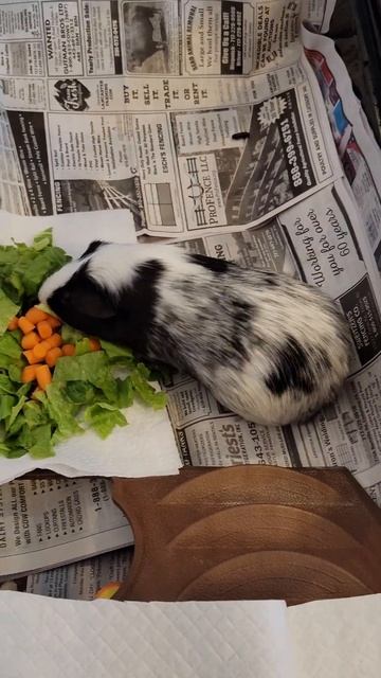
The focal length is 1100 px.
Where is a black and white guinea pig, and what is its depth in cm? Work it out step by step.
Location: (211, 324)
Edge pixels: (58, 271), (346, 373)
Apparent size = √((346 − 58)² + (373 − 271)²) = 306 px
Actual size ≈ 23.0 cm
Distance from the camera = focal length × actual size ÷ apparent size = 1100 × 23.0 ÷ 306 = 82.7 cm
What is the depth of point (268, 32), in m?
0.961
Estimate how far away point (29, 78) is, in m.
0.956
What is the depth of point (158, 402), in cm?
84.8
